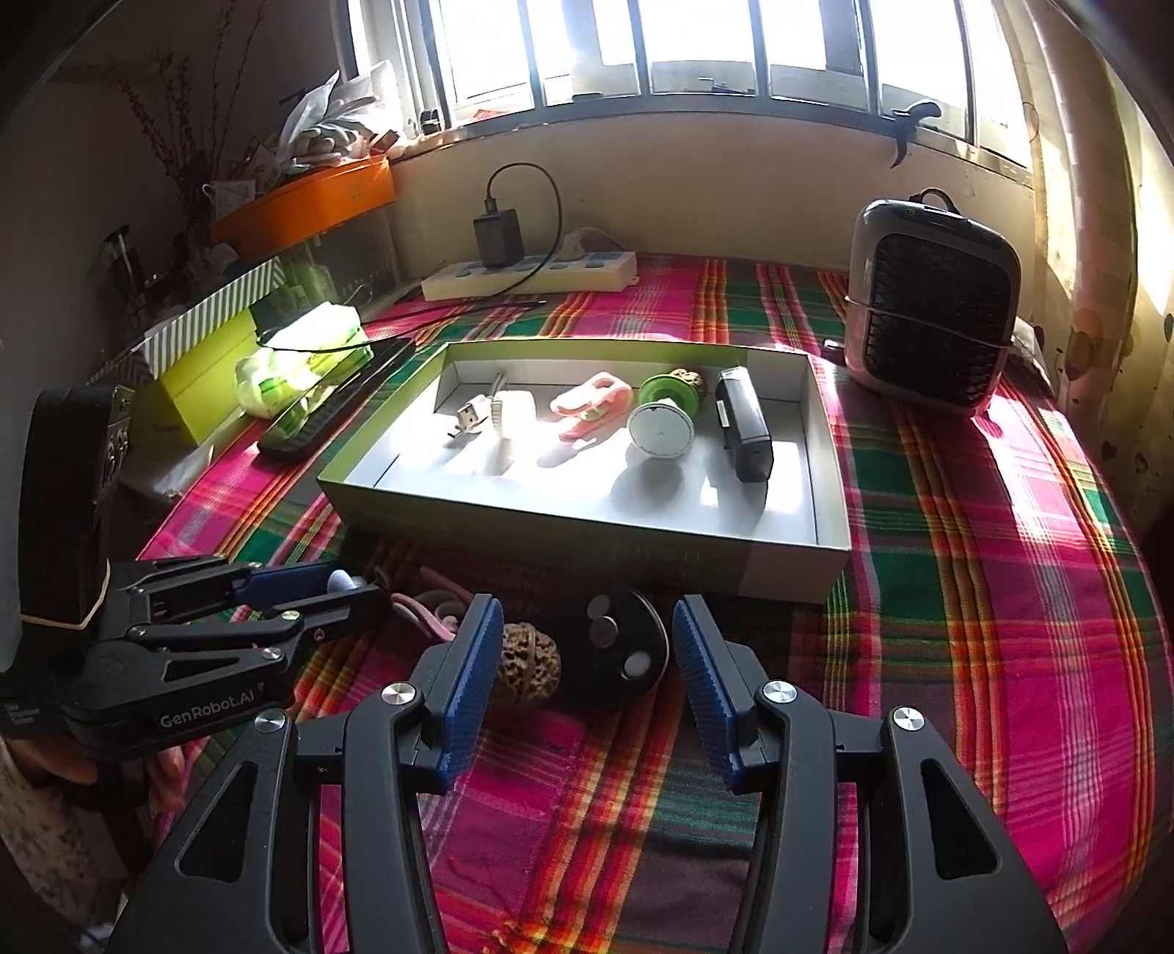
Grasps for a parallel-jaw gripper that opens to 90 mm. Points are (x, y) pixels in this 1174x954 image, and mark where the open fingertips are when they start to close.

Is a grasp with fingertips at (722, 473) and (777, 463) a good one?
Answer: Yes

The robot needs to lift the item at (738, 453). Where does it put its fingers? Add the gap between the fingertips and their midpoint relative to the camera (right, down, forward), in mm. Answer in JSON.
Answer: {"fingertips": [[693, 434], [773, 426]], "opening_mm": 47, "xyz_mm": [82, -34, 234]}

